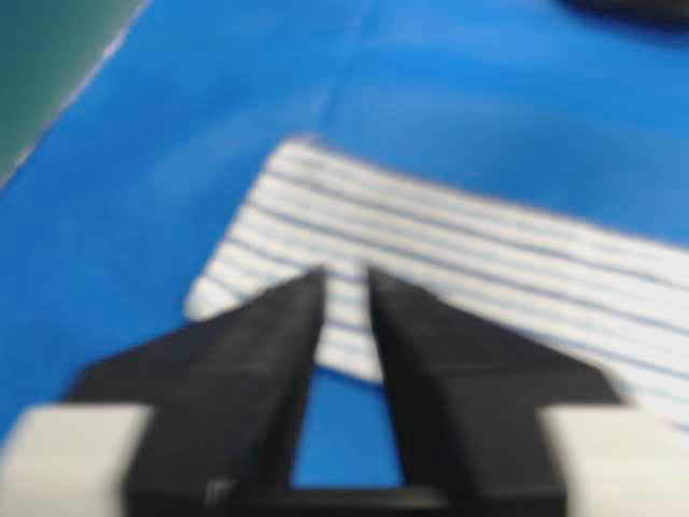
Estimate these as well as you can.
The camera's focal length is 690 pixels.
Can you tell how far the towel near (484, 260) is from the camera (mm)? Roughly is fine. Number only. 381
Is the spot at pixel (286, 131) nearer than 300 millimeters to the camera or not? no
What is the distance between the camera and the spot at pixel (301, 35) (mm)? Roughly is fine. Number only. 519
How far away does the spot at pixel (620, 205) sit from the point where this was shot (mm)? Roughly is fine. Number only. 421
